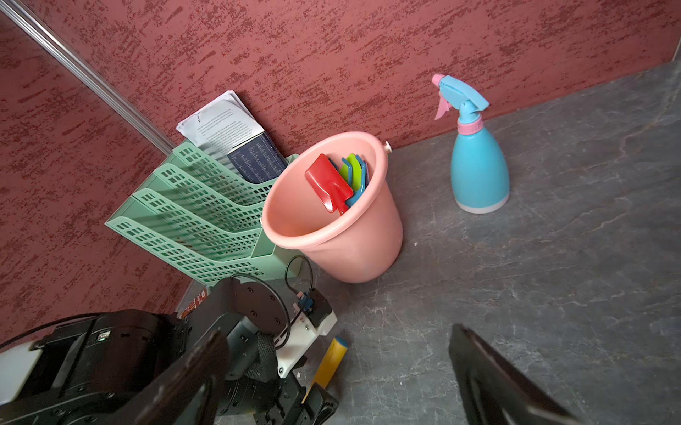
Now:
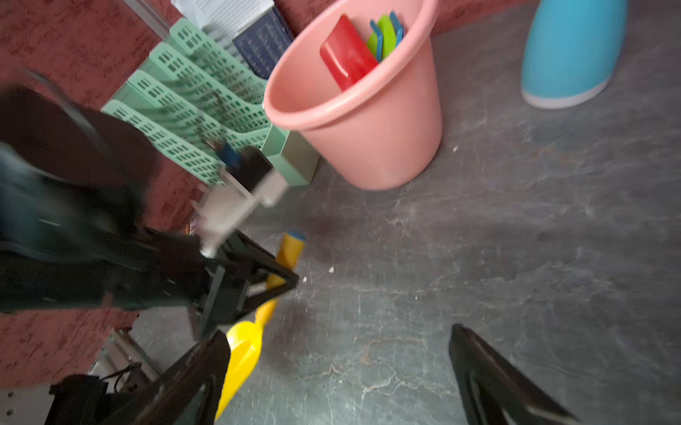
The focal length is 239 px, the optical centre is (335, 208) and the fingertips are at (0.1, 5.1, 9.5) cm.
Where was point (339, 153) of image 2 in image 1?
[328, 260]
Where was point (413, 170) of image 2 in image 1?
[386, 264]
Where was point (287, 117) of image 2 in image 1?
[286, 240]
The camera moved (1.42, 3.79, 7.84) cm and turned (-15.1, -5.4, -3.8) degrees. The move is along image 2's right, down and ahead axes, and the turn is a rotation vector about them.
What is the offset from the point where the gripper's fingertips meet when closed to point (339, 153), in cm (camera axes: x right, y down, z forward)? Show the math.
Same point in image 1: (328, 260)
Lens distortion: small, but non-square pixels can throw off triangulation
Depth by eye ≈ 29.2 cm
Right of the camera ≈ 0.4 cm
Down from the camera ≈ -6.3 cm
Offset = (right, down, depth) - fingertips = (0.4, -6.3, 29.2) - (0.1, 5.1, 9.5) = (0.3, -11.4, 19.7) cm
Would closing now pinch that exact spot? no
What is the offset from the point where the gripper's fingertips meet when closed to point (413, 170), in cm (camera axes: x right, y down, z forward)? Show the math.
Same point in image 1: (386, 264)
Lens distortion: small, but non-square pixels can throw off triangulation
Depth by eye ≈ 32.3 cm
Right of the camera ≈ 10.5 cm
Down from the camera ≈ -4.8 cm
Offset = (right, down, depth) - fingertips = (10.5, -4.8, 32.3) - (0.1, 5.1, 9.5) = (10.4, -9.9, 22.8) cm
Would closing now pinch that exact spot? no
